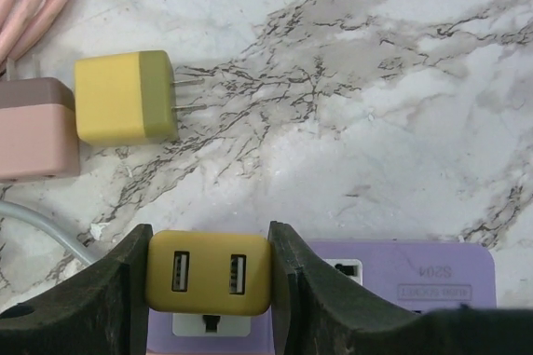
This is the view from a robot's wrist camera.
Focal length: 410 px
On a mirror-reversed display of this view, which side of the purple socket strip at <428, 276> would the yellow adapter at <208, 268> show up on, left or right?
right
To find the yellow adapter at <208, 268> in the image after spotting the purple socket strip at <428, 276>, should I look right or left?
left
If the camera focused exactly on the plug at <24, 108>, would the yellow adapter at <208, 268> be blurred because it lies behind the focus or in front of the focus?
in front of the focus
With the camera's leftward direction counted as positive, is the sideways correction the gripper needs to line up with the plug at <24, 108> positive or negative?
positive
If the plug at <24, 108> gets towed away from the middle of the image, which side goes first, right or left?
left
